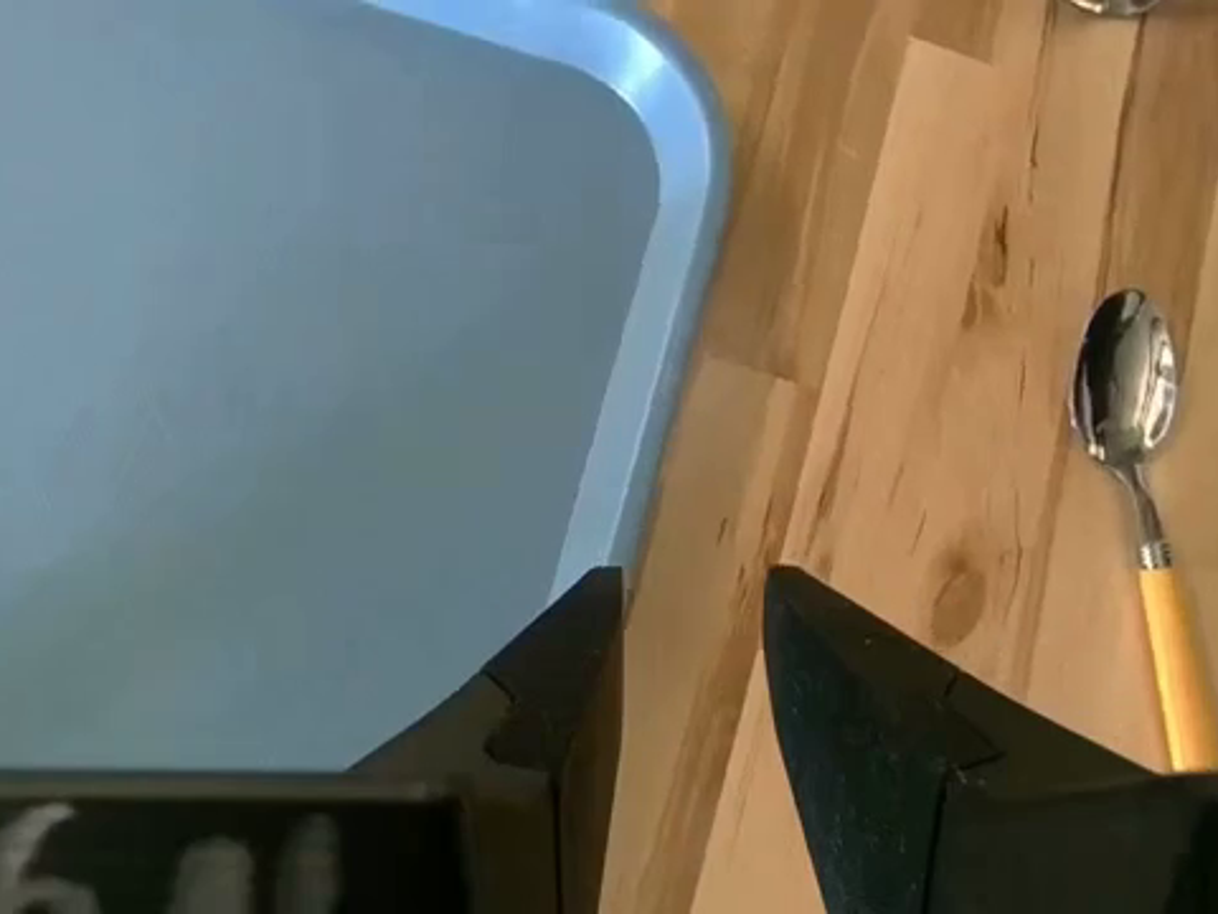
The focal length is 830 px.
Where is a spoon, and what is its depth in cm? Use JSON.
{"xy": [1125, 389], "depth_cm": 28.7}
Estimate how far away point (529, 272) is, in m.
0.282
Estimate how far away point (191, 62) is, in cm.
27.8
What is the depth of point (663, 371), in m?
0.264
